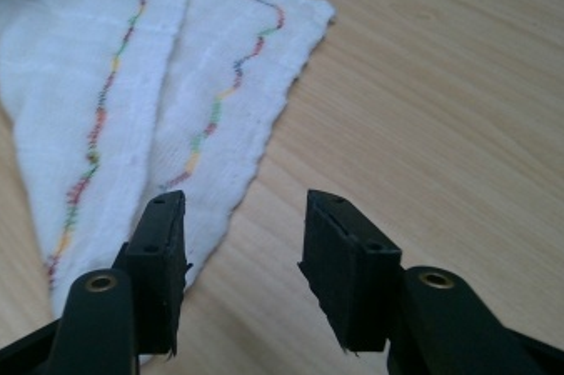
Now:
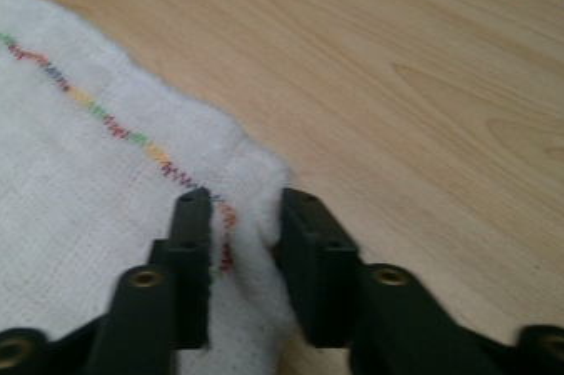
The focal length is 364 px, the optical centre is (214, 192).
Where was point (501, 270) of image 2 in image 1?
[395, 55]
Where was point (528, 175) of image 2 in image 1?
[409, 24]
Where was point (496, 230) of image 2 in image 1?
[393, 42]
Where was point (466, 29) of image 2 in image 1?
out of view
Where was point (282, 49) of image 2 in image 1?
out of view
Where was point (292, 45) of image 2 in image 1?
out of view
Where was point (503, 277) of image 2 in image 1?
[396, 57]
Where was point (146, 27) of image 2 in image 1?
out of view
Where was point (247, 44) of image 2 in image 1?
out of view
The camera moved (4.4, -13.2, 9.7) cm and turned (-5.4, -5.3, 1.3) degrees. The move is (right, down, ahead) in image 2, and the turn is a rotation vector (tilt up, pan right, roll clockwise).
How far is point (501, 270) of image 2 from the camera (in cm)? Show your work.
Same point in image 1: (395, 55)
Lens distortion: small
With the camera's turn undone = (395, 55) rotated by (5.4, 5.3, -1.3) degrees = (444, 1)
Disparity in y = 1 - 270 = -269 px
Pixels from centre = 1 - 192 = -191 px
Depth = (focal length * move down - pixels from centre * move ahead) / disparity = (364 * (-13.2) - (-191) * 9.7) / (-269) = (-4804.8 - (-1852.7)) / (-269) = -2952.1 / (-269) = 11.0 cm
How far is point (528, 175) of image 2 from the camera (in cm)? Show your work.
Same point in image 1: (409, 24)
Lens distortion: small
With the camera's turn undone = (409, 24) rotated by (5.4, 5.3, -1.3) degrees = (462, -37)
Disparity in y = -37 - 175 = -212 px
Pixels from centre = -37 - 192 = -229 px
Depth = (focal length * move down - pixels from centre * move ahead) / disparity = (364 * (-13.2) - (-229) * 9.7) / (-212) = (-4804.8 - (-2221.3)) / (-212) = -2583.5 / (-212) = 12.2 cm
